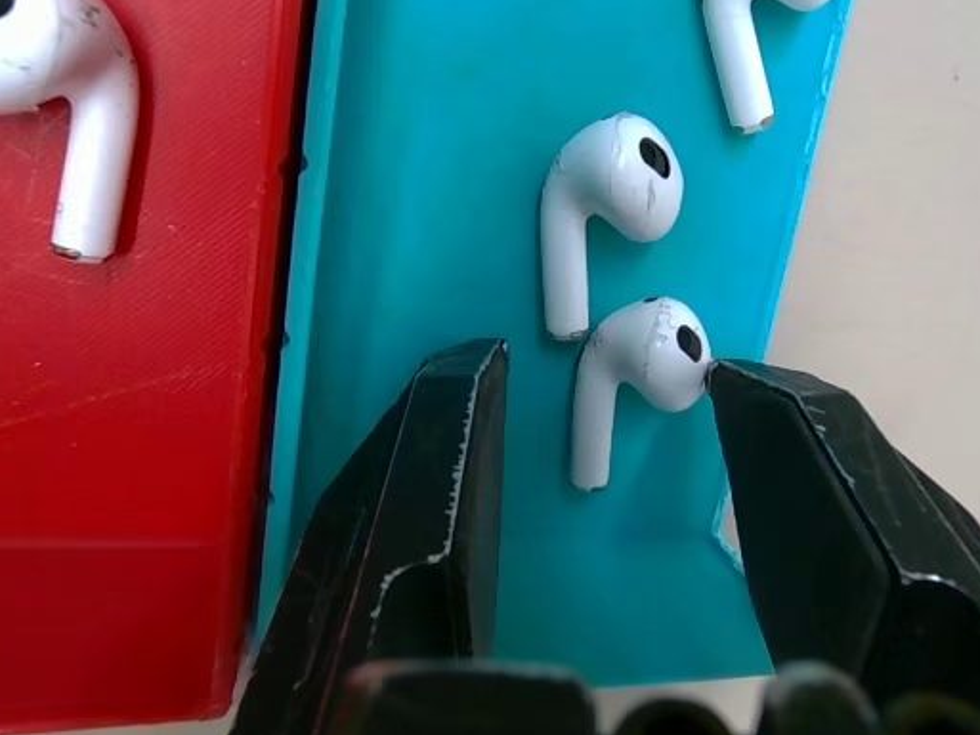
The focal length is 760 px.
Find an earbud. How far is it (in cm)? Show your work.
Position in the image: (633, 375)
Endpoints: (572, 433), (696, 317)
Size in the image = √((696 - 572)² + (433 - 317)²) = 170 px
True size ≈ 2.5 cm
Depth = focal length × true size / size in the image = 760 × 2.5 / 170 = 11.2 cm
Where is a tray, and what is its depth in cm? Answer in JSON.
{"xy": [434, 161], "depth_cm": 9.8}
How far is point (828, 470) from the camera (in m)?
0.07
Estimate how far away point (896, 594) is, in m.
0.06
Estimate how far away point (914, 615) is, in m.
0.06
